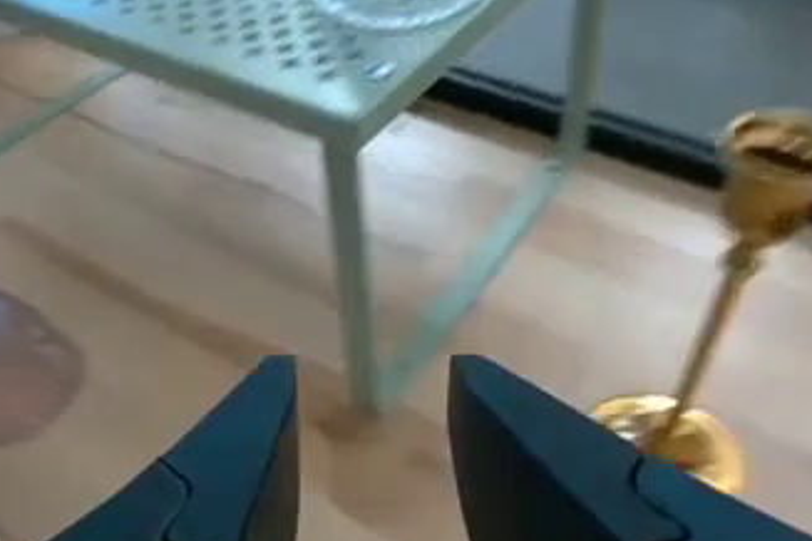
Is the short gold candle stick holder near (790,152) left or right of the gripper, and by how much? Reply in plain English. The arm's lateral step to align the jaws with the short gold candle stick holder near (790,152) is 4.7 inches to the right.
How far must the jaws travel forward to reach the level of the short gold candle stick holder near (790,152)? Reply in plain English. Projected onto the approach axis, the distance from the fingertips to the short gold candle stick holder near (790,152) comes to 4.8 inches.
